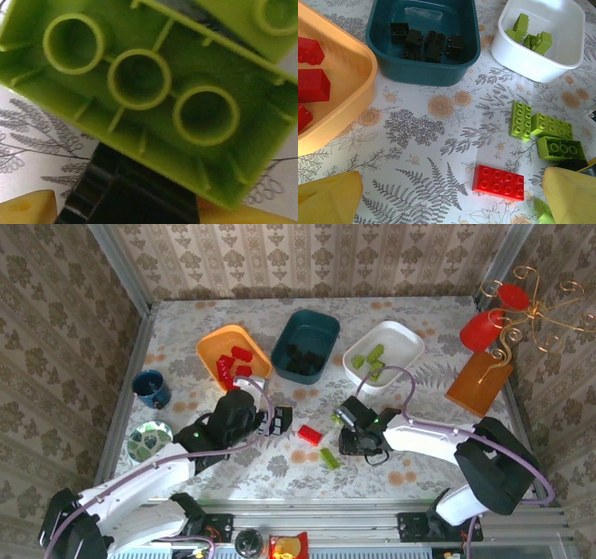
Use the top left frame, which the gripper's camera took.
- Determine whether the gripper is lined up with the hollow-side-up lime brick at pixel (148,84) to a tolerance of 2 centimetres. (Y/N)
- N
